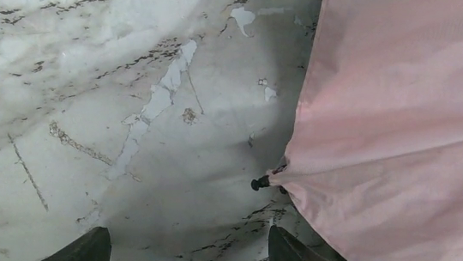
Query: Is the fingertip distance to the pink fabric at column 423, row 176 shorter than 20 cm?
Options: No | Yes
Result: Yes
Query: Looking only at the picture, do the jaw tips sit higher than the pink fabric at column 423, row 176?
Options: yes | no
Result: no
